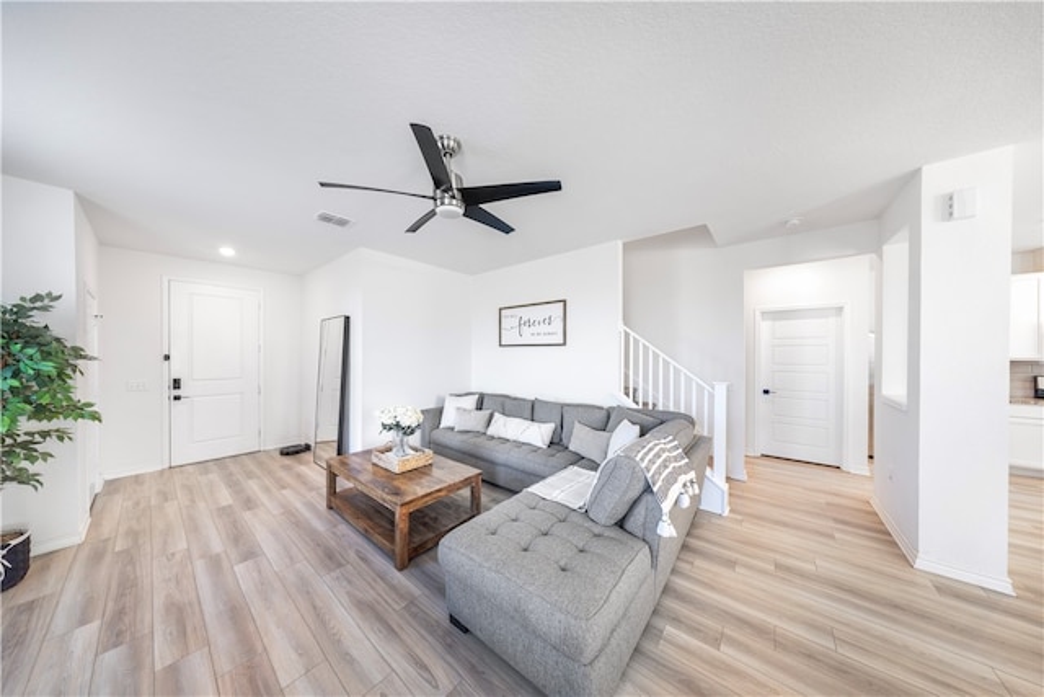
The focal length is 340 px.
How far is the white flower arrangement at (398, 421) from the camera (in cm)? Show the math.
Endpoints: (378, 418), (423, 418)
Physical size: about 35.8 cm
Size in the image = 423 - 378 = 45 px
Depth = focal length * physical size / size in the image = 340 * 35.8 / 45 = 270.5 cm
